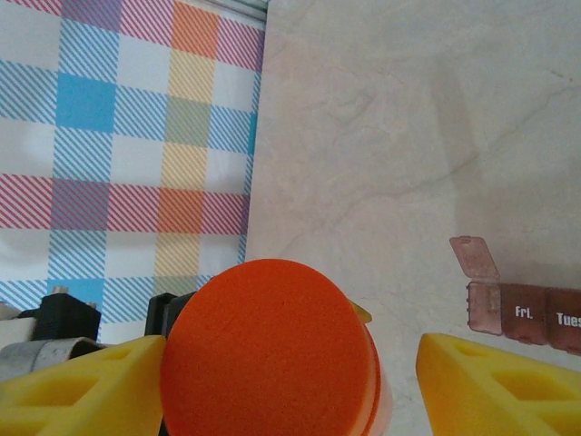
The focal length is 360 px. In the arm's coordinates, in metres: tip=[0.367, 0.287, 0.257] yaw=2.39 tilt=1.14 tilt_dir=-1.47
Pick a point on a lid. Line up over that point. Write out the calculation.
Lid: at (470, 250)
Spot straight below the gripper: (291, 353)
Error right in the image ≈ -0.073 m (measured in the arm's xy plane; from this camera angle, the point appears right of the landing spot)
Error up in the image ≈ 0.043 m
Image right, in the arm's axes = (cos(yaw), sin(yaw)) = (cos(2.39), sin(2.39)) = (-0.731, 0.683)
Image up, in the arm's axes = (-sin(yaw), cos(yaw)) = (-0.683, -0.731)
Move = error right · image right + error up · image up = -0.073 · (-0.731, 0.683) + 0.043 · (-0.683, -0.731) = (0.024, -0.081) m
Goal = tip + move = (0.367, 0.287) + (0.024, -0.081) = (0.391, 0.206) m
Length of the move = √(0.024² + (-0.081)²) = 0.084 m
Already lined up (within 0.02 m)? 0.084 ≥ 0.02, so no
